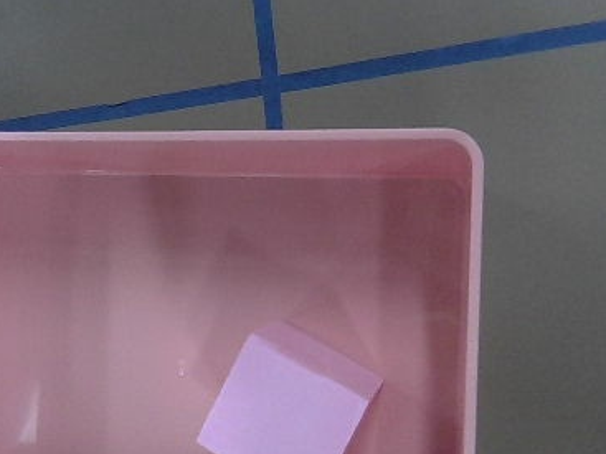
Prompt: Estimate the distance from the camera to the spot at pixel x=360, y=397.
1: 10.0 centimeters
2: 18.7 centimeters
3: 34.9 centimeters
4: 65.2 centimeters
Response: 3

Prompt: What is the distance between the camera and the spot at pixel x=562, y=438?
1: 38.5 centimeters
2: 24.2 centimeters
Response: 1

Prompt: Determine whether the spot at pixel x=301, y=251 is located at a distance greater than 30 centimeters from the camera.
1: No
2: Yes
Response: 2

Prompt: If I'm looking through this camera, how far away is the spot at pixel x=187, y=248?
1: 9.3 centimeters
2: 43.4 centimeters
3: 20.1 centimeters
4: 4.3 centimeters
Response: 2

